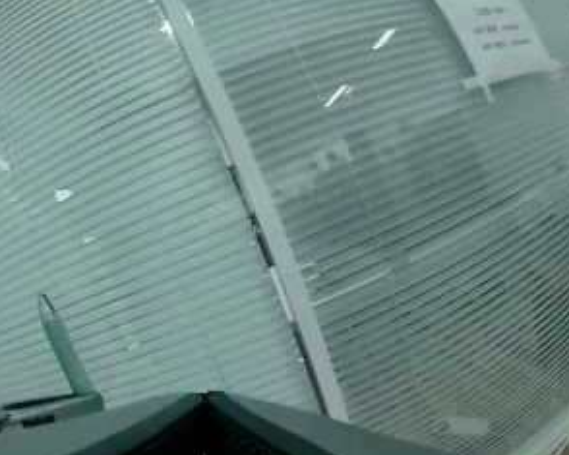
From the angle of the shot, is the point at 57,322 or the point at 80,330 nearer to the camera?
the point at 57,322

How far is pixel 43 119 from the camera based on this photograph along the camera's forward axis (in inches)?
16.59

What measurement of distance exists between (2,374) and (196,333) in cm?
46.4

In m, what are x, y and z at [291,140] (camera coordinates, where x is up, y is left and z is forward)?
(0.150, -0.014, 0.506)

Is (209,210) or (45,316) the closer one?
(45,316)

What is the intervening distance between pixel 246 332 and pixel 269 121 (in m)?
0.375

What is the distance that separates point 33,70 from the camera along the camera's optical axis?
0.414 meters

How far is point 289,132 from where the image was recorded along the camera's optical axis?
50.6 cm

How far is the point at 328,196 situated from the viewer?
1.705 feet

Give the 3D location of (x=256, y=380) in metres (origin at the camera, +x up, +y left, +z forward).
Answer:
(-0.288, 0.043, 0.509)

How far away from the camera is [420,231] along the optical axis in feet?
1.812

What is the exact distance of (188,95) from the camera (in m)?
0.481

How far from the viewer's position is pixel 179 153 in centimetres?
47.8

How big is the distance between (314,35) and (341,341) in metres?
0.565

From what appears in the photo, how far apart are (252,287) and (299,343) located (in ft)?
0.459

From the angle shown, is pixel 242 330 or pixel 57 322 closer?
pixel 57 322

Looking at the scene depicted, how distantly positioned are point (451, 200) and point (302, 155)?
0.306m

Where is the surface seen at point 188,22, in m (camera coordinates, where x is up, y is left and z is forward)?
(0.367, 0.149, 0.445)

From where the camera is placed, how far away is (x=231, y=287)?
49.8 cm

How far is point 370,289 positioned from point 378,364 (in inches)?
6.13

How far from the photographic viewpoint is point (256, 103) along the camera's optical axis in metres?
0.494
